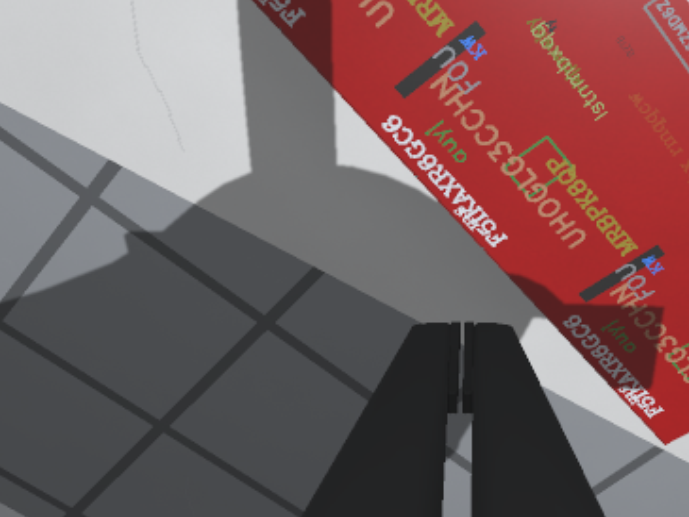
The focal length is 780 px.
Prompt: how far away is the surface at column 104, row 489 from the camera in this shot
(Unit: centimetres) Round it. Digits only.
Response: 28

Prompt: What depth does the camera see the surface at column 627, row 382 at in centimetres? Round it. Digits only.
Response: 17

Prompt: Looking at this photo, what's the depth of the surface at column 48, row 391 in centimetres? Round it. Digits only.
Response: 26

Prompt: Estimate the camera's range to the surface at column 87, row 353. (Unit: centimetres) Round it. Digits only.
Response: 25

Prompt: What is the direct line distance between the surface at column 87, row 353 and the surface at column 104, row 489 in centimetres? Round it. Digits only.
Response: 6

